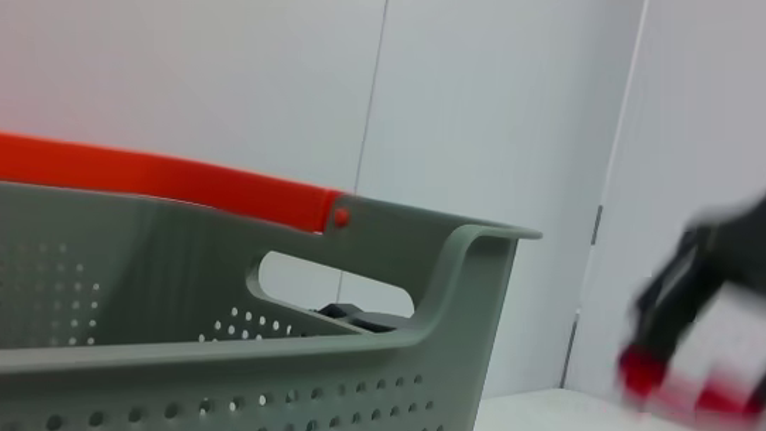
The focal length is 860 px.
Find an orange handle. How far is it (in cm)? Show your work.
Pixel: (108, 171)
Endpoints: (107, 191), (113, 148)
Size in the image = √((113 − 107)² + (191 − 148)²) = 43 px
True size ≈ 2.3 cm
Distance = focal length × true size ÷ size in the image = 860 × 2.3 ÷ 43 = 46.0 cm
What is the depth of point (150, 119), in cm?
51.2
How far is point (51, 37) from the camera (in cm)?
45.6
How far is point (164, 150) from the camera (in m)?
0.524
